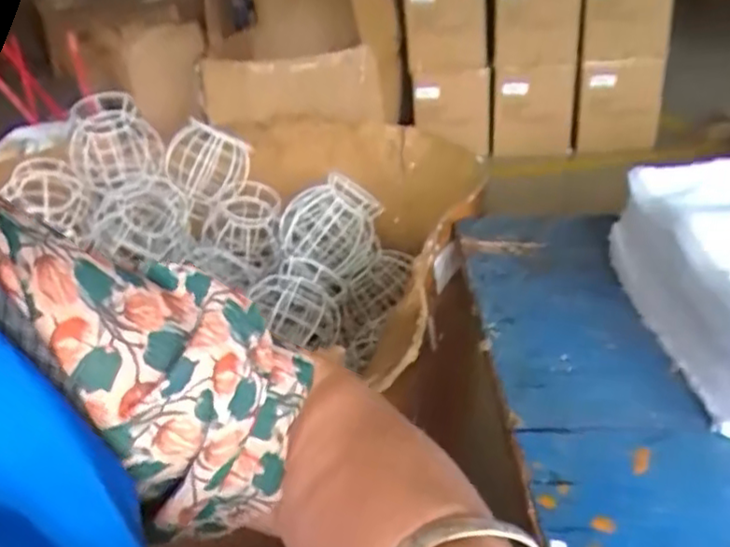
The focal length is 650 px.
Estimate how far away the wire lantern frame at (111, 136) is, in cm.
106.1
